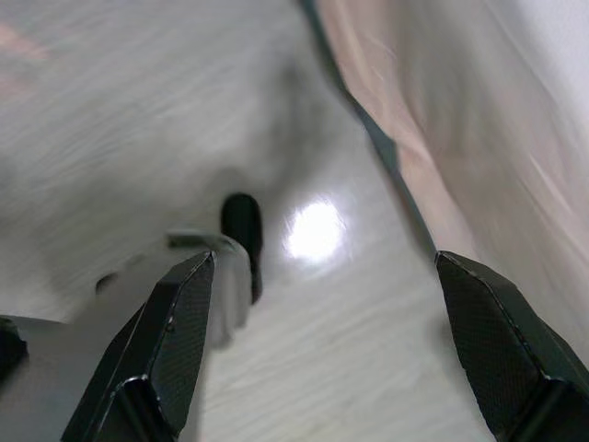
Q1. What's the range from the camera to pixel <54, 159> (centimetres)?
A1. 64.8

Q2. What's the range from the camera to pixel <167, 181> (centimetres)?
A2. 65.7

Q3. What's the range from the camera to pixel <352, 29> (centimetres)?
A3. 35.9

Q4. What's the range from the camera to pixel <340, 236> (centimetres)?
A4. 67.6

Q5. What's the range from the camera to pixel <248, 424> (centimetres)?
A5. 71.7

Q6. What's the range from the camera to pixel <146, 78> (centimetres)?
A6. 63.3

